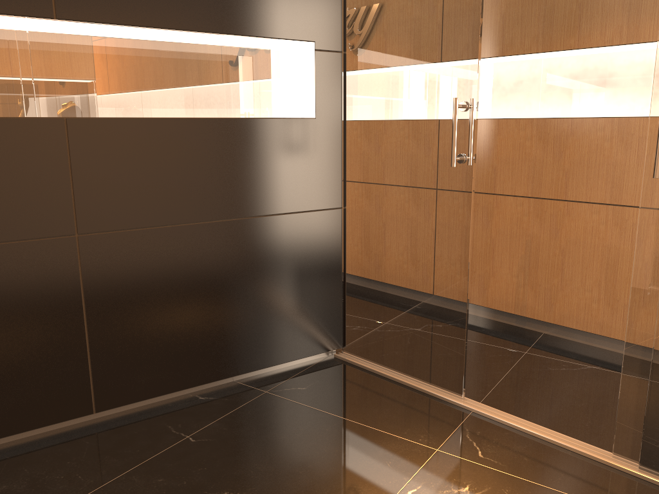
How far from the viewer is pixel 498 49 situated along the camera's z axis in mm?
3803

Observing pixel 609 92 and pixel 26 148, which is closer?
pixel 26 148

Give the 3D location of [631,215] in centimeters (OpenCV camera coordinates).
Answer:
(178, -18, 337)

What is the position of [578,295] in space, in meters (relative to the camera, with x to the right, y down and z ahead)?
(1.60, 0.31, 3.67)

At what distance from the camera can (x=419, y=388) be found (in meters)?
3.09

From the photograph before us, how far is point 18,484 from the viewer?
7.57 feet

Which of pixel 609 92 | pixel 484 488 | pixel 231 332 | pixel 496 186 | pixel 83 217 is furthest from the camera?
pixel 496 186

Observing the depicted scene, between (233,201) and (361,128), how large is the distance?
0.82m

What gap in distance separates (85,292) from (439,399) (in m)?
1.84

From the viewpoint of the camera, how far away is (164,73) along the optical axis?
8.77ft

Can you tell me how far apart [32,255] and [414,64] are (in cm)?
200

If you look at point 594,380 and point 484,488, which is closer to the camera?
point 484,488

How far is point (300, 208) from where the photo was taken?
3.21 meters

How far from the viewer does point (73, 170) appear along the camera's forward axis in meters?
2.52

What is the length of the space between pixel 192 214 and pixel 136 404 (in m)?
1.02

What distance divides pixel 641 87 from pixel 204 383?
116 inches

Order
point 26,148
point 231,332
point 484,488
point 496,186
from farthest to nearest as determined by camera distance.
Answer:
point 496,186 > point 231,332 > point 26,148 > point 484,488

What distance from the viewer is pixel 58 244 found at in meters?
2.54

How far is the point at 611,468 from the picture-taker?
239 centimetres

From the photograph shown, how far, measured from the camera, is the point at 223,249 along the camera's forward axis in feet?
9.81

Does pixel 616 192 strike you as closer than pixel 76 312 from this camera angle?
No

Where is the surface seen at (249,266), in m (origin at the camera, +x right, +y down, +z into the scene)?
(-0.43, 0.11, 3.09)

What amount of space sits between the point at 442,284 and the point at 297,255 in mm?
840
